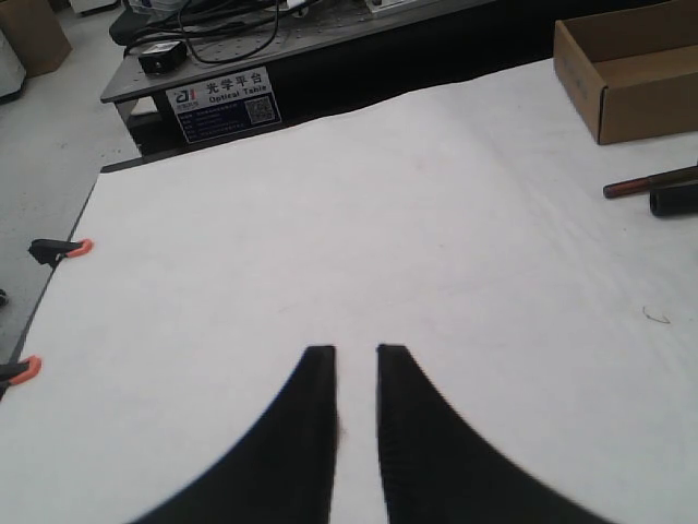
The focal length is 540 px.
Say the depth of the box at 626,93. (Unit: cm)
about 39.5 cm
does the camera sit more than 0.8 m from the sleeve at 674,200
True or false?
false
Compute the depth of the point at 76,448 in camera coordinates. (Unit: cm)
about 30.7 cm
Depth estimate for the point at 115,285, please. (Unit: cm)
about 42.2 cm
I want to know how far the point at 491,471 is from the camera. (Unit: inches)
about 2.8 in
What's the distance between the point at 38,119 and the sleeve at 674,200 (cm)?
about 275.9 cm
